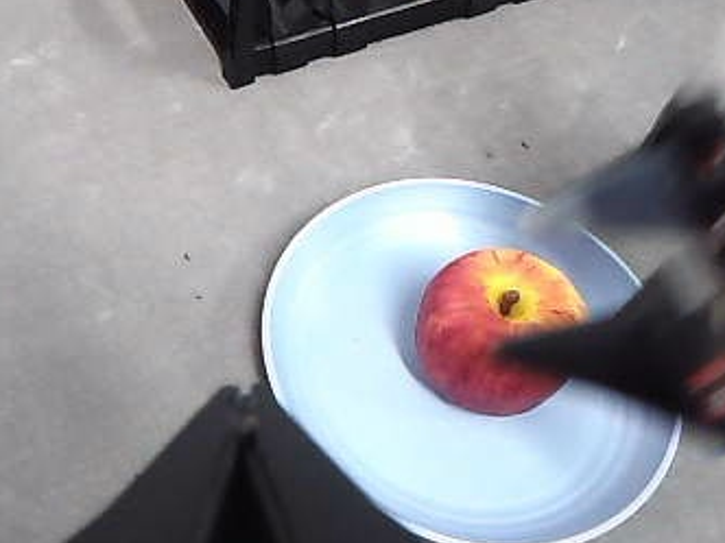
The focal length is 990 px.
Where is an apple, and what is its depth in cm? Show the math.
Location: (494, 293)
Edge pixels: (468, 409), (524, 251)
Size in the image = √((524 - 468)² + (409 - 251)²) = 168 px
Real size ≈ 7.8 cm
Distance = focal length × real size / size in the image = 990 × 7.8 / 168 = 46.0 cm
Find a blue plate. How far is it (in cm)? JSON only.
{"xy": [542, 478], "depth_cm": 44.9}
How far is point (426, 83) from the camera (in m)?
0.603
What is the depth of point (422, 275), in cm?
50.9
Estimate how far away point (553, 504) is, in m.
0.439
